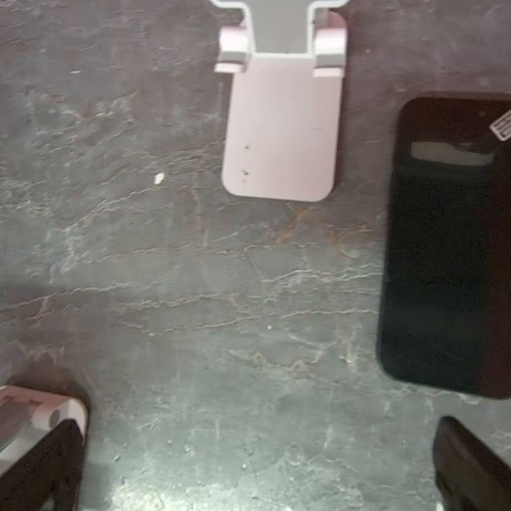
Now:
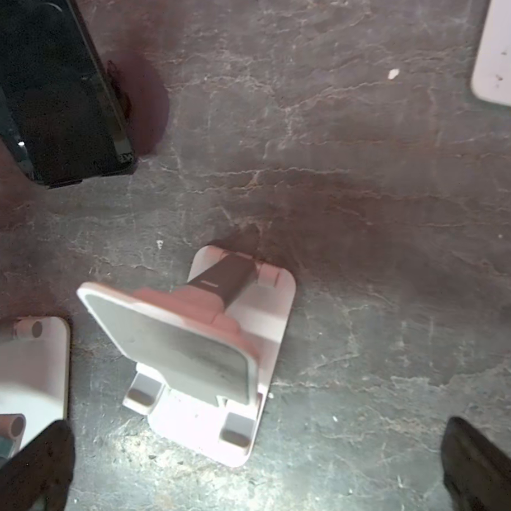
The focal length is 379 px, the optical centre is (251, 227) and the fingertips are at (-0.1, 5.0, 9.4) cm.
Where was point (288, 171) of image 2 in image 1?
[73, 293]
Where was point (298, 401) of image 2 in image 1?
out of view
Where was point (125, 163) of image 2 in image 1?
out of view
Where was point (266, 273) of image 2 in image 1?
[39, 415]
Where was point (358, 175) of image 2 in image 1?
[137, 287]
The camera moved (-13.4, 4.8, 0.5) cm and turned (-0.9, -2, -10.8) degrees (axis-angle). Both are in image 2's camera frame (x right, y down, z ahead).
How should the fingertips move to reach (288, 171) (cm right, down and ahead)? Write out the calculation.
Match in image 1: (73, 293)
Lens distortion: small
Corrected for the turn = (73, 293) rotated by (0.9, 2, 10.8) degrees = (81, 253)
Disparity in x = 81 − 288 = -207 px
Pixels from centre = 81 − 251 = -170 px
Depth = (focal length × move right − pixels from centre × move ahead) / disparity = (379 × (-13.4) − (-170) × 0.5) / (-207) = (-5078.6 − (-85)) / (-207) = -4993.6 / (-207) = 24.1 cm
Right of the camera ≈ 2.3 cm
Down from the camera ≈ -3.3 cm
Offset = (right, down, depth) − fingertips = (2.3, -3.3, 24.1) − (-0.1, 5.0, 9.4) = (2.4, -8.3, 14.7) cm
If I closed now, would that point be between the fingertips? no
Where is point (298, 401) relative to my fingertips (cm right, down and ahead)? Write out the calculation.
Match in image 1: out of view, so can't triangulate
Depth by eye ≈ 22.1 cm
Right of the camera ≈ 2.8 cm
Down from the camera ≈ 9.5 cm
Offset = (right, down, depth) − fingertips = (2.8, 9.5, 22.1) − (-0.1, 5.0, 9.4) = (2.9, 4.5, 12.7) cm
If I closed now, would that point be between the fingertips? no
